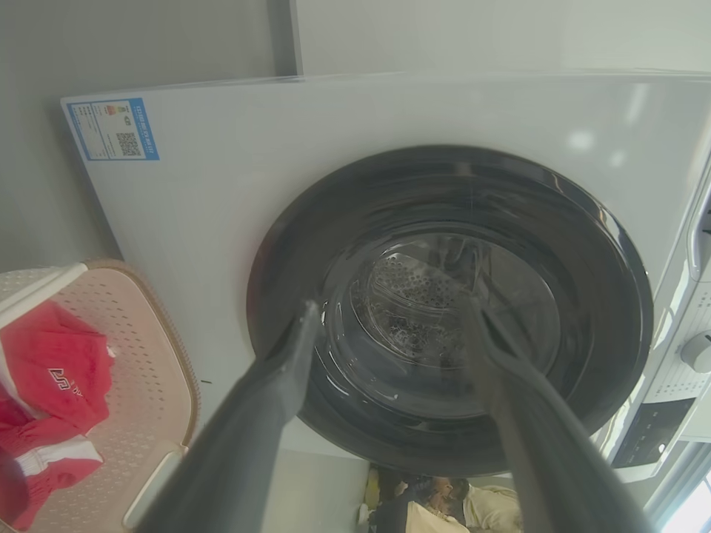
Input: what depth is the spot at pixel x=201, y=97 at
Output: 0.409 m
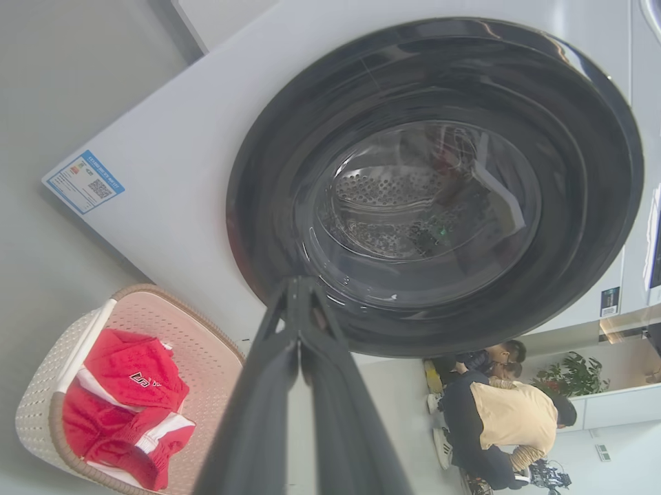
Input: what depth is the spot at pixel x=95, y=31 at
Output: 0.687 m
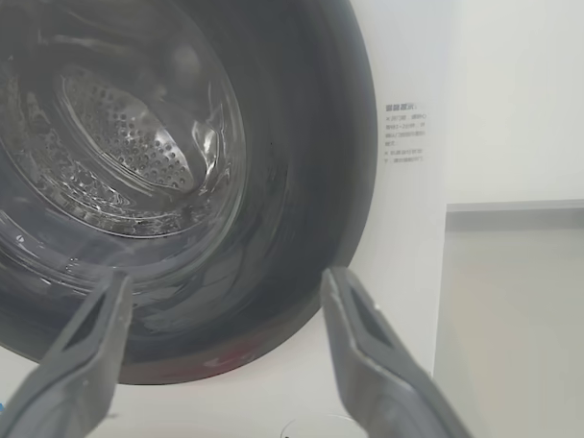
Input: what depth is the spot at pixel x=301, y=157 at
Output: 0.351 m
